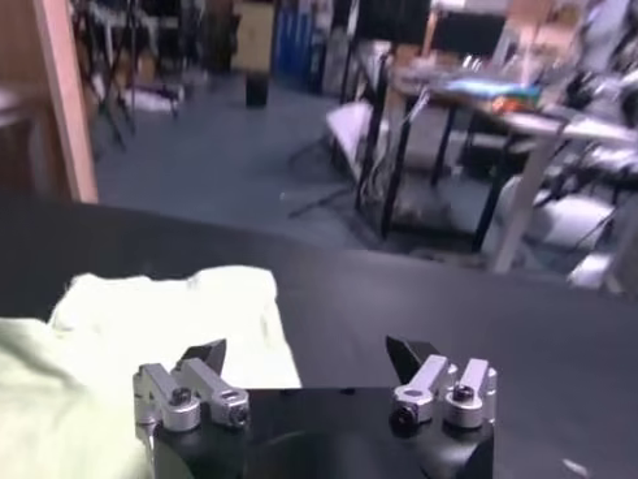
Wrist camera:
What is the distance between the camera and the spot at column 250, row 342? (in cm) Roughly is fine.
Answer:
It's 30cm away.
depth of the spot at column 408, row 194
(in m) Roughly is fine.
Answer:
The camera is 2.95m from the spot at column 408, row 194.
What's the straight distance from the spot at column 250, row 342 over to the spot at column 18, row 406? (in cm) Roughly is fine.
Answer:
About 14cm apart.
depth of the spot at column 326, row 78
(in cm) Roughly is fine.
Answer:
It's 602cm away.
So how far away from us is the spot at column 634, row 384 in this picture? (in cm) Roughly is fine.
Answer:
Its depth is about 32cm.
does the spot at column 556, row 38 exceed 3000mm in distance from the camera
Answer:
yes
